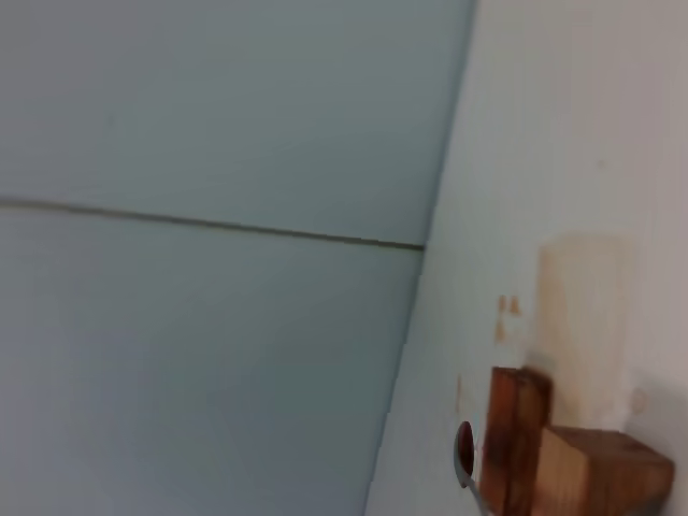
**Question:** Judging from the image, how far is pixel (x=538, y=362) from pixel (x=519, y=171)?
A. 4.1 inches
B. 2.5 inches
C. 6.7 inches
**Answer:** A

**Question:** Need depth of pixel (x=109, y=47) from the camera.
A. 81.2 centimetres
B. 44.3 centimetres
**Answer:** B

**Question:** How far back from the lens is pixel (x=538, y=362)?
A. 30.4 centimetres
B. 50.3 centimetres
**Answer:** A

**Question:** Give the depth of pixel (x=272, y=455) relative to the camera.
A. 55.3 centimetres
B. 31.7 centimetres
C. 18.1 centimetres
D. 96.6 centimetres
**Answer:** A

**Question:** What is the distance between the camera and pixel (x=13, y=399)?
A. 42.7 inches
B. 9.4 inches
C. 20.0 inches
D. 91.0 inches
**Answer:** C

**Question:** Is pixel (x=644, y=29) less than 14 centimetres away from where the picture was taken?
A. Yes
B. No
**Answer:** B

